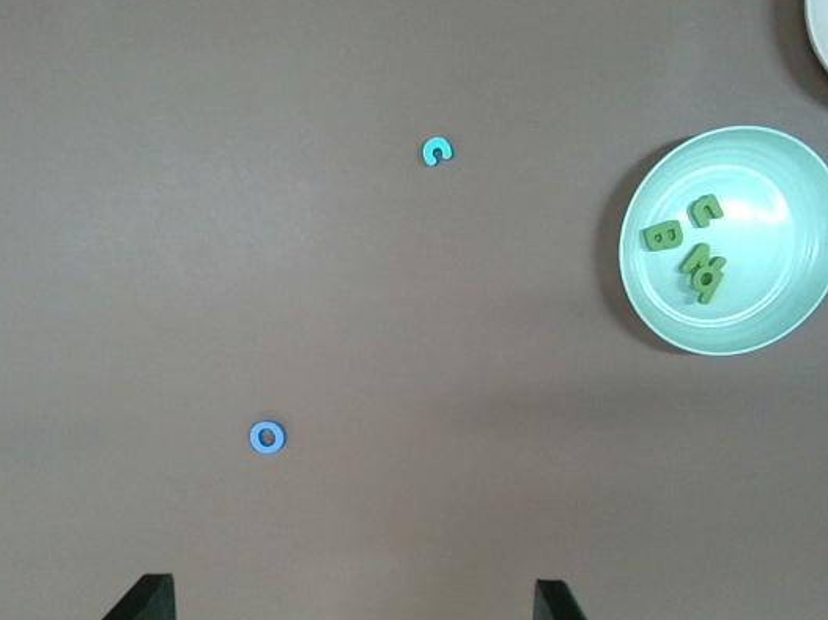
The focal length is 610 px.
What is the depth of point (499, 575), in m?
0.631
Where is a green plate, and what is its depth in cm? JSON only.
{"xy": [732, 233], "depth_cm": 55.3}
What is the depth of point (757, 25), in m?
0.523
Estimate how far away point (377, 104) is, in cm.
54.0
